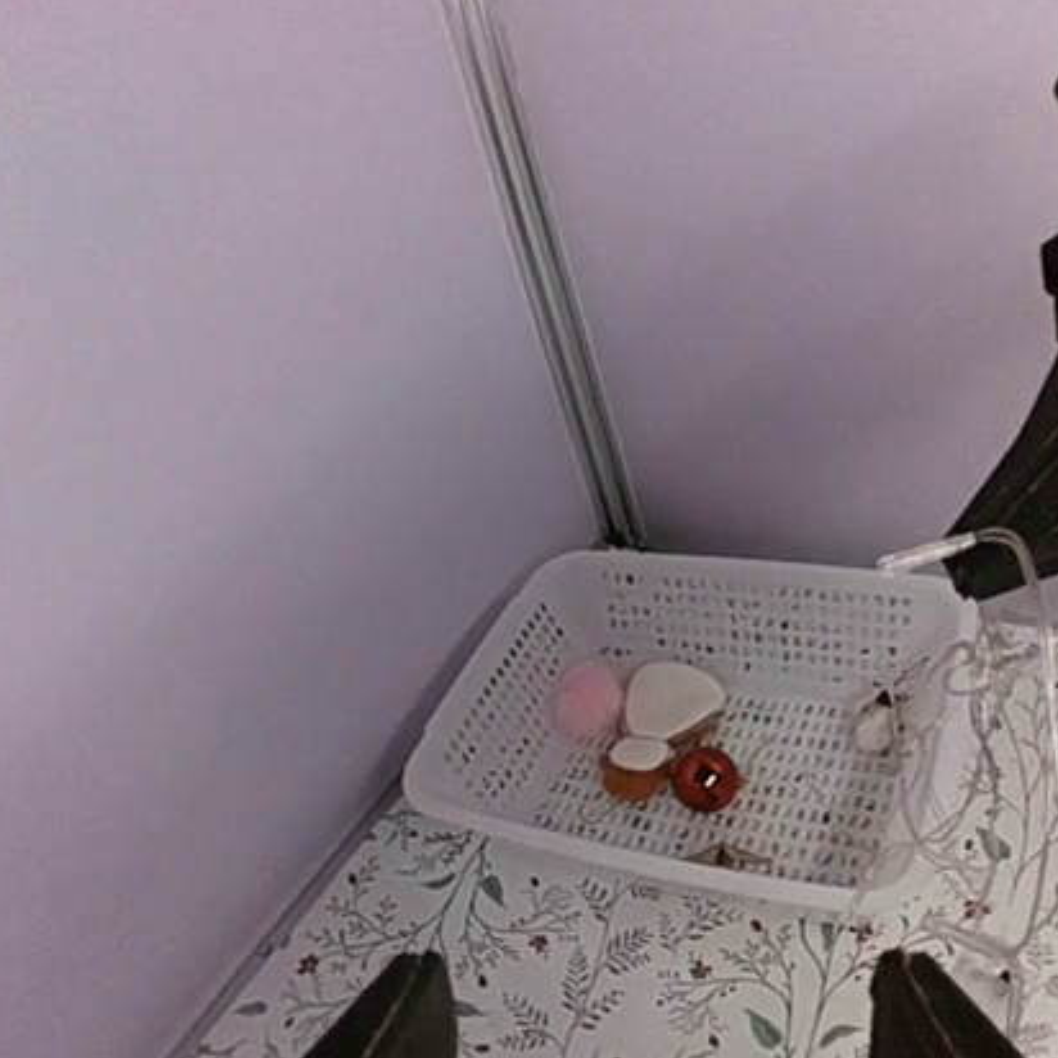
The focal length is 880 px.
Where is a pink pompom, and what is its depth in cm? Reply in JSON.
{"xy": [591, 692], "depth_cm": 67.0}
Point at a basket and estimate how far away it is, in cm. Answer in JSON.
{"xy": [797, 640], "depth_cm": 66.0}
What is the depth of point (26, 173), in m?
0.371
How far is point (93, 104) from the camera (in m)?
0.395
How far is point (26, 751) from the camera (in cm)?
42.7
